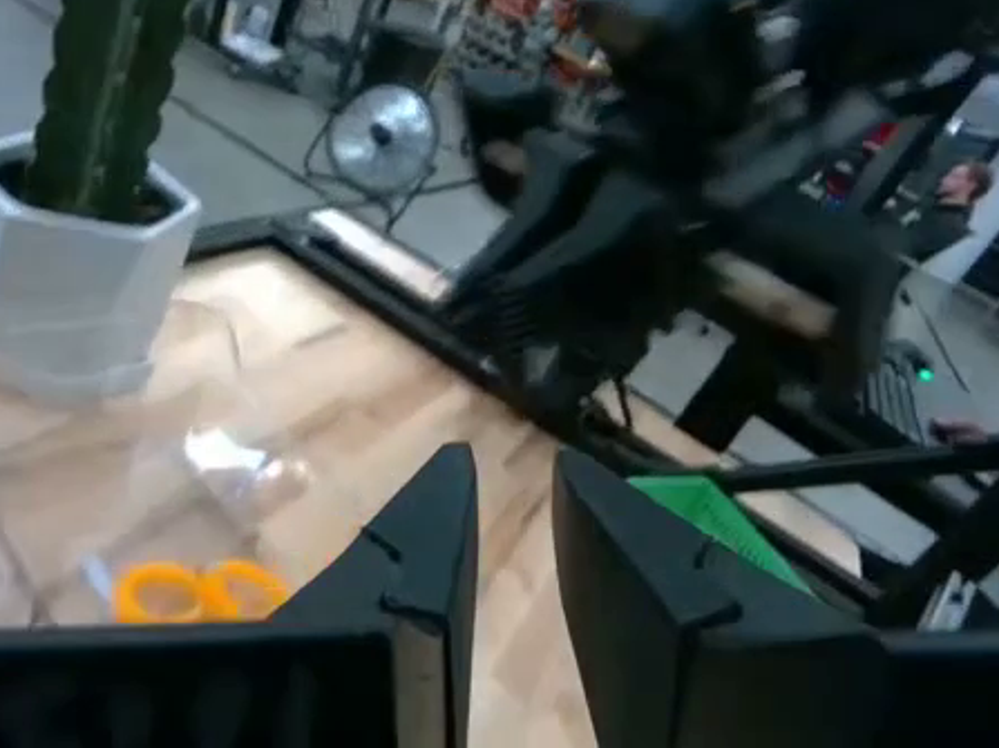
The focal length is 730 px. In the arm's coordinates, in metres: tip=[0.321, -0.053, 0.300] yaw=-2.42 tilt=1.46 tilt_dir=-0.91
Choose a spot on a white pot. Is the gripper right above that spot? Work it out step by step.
White pot: pixel (77, 275)
Where the gripper would land: below the picture
Offset right in the picture: about -0.170 m
Offset up in the picture: about 0.326 m
Picture right, in the arm's axes = (cos(yaw), sin(yaw)) = (cos(-2.42), sin(-2.42)) = (-0.751, -0.661)
Picture up, in the arm's axes = (-sin(yaw), cos(yaw)) = (0.661, -0.751)
Move = offset right * picture right + offset up * picture up = -0.170 * (-0.751, -0.661) + 0.326 * (0.661, -0.751) = (0.343, -0.132) m
New position = tip + move = (0.321, -0.053) + (0.343, -0.132) = (0.664, -0.185) m
Distance to move = sqrt(0.343^2 + (-0.132)^2) = 0.368 m
Lined up (within 0.02 m)? 0.368 >= 0.02, so no
